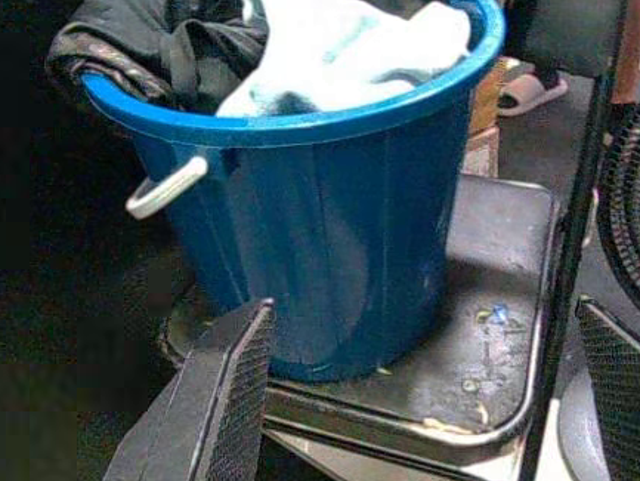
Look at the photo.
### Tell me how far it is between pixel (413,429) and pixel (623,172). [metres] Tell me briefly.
The segment joining pixel (413,429) and pixel (623,172) has a length of 0.355m.

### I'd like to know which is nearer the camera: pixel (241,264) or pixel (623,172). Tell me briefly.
Comparing how far pixel (241,264) and pixel (623,172) are from the camera, the nearer is pixel (241,264).

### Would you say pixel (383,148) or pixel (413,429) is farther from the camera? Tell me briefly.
From the camera's viewpoint, the farther of pixel (383,148) and pixel (413,429) is pixel (413,429).

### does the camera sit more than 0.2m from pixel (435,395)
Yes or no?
yes

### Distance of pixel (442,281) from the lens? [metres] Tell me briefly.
The range from the camera to pixel (442,281) is 0.579m.

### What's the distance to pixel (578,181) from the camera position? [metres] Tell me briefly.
From the viewpoint of this photo, pixel (578,181) is 0.591m away.

